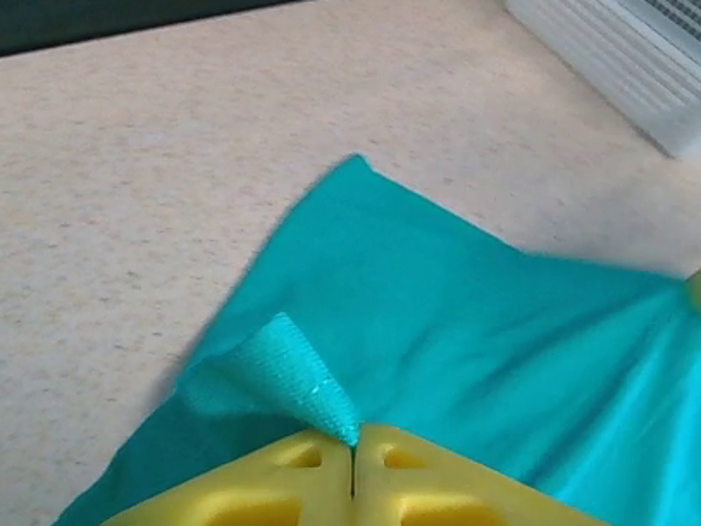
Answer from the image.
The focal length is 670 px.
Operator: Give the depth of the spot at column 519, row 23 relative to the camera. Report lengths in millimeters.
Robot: 756 millimeters
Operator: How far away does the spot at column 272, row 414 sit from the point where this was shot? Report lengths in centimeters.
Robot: 10 centimeters
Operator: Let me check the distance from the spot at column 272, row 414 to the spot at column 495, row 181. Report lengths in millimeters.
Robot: 520 millimeters
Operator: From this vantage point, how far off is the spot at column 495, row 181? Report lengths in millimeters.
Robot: 589 millimeters
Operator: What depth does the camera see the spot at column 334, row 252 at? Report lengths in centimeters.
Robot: 51 centimeters
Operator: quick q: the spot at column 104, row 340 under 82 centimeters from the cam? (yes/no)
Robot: yes
